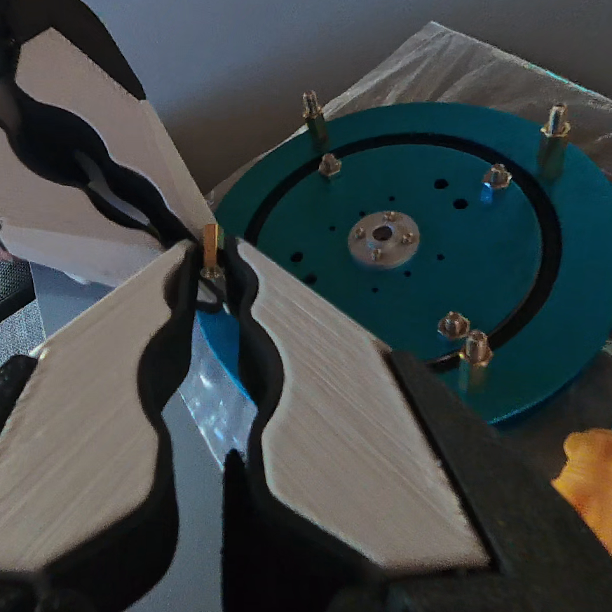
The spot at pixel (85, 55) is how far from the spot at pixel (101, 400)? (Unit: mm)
131
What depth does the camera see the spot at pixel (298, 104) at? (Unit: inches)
10.1
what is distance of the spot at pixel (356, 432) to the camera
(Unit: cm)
8.2
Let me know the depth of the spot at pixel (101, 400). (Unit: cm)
8.2
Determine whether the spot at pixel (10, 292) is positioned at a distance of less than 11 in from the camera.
No
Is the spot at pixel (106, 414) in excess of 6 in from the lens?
No
